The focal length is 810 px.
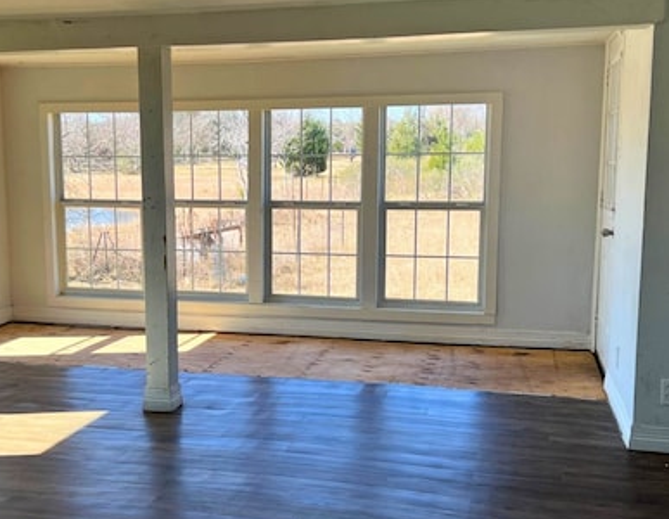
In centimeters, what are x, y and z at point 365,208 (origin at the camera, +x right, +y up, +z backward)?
(25, 42, -673)

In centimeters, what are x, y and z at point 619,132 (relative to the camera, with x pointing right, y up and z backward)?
(176, 78, -517)

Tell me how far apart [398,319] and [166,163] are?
9.21 feet

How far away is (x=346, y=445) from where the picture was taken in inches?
164

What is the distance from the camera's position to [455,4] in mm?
4072

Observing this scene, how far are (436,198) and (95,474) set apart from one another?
12.7ft

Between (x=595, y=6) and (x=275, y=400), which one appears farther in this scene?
(x=275, y=400)

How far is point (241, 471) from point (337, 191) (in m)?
3.47

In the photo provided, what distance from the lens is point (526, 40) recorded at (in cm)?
602

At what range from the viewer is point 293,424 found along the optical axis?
450cm

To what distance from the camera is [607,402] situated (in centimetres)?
501

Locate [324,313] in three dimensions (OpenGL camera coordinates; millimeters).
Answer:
(-93, -465, -6885)

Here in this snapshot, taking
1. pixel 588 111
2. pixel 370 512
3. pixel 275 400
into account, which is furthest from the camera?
pixel 588 111

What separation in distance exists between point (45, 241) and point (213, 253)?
1.59 meters

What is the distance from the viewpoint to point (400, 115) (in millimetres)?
6661

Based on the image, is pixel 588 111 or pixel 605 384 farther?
pixel 588 111

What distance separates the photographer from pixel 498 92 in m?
6.39

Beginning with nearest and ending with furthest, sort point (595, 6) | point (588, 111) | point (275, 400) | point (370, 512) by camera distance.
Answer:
point (370, 512)
point (595, 6)
point (275, 400)
point (588, 111)

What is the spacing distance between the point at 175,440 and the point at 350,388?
55.4 inches

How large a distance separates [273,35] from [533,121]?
109 inches

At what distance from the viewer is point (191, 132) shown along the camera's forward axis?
7.05 metres

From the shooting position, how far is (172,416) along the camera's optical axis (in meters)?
4.65

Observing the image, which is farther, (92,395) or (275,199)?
(275,199)
